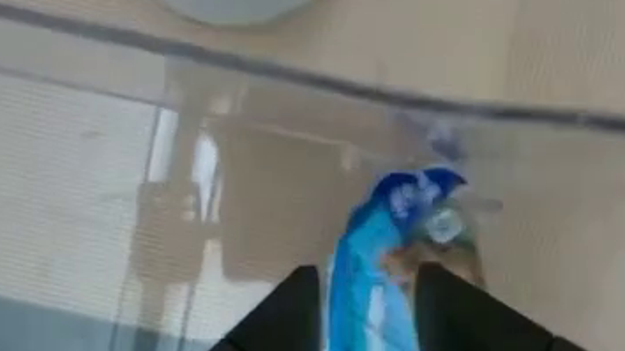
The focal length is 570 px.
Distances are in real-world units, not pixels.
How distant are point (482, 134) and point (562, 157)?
26 mm

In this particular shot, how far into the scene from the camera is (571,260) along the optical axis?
0.588 ft

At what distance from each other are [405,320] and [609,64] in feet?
0.333

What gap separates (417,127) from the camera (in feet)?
0.571

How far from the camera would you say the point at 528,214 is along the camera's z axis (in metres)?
0.178

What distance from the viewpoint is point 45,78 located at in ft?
0.549

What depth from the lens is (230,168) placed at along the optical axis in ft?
0.564

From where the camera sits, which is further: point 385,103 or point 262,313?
point 385,103

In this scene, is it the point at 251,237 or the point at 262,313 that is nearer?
the point at 262,313

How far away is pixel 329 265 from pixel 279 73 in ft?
0.196

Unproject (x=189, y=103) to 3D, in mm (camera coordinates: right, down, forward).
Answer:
(-36, -21, 170)

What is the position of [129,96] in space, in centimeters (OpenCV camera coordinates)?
(-5.4, -2.3, 16.9)

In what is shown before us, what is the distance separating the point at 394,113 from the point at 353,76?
0.65 inches

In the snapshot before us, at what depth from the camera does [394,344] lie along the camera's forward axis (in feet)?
0.501

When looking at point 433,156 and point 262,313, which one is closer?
point 262,313

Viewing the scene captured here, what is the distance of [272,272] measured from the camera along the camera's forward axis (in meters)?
0.175

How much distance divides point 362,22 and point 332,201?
55 mm

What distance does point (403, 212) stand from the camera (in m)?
0.150

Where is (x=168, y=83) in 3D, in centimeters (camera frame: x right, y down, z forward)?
(-4.3, -2.7, 16.9)

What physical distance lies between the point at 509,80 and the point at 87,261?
13.9 cm

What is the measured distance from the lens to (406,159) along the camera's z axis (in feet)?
0.572
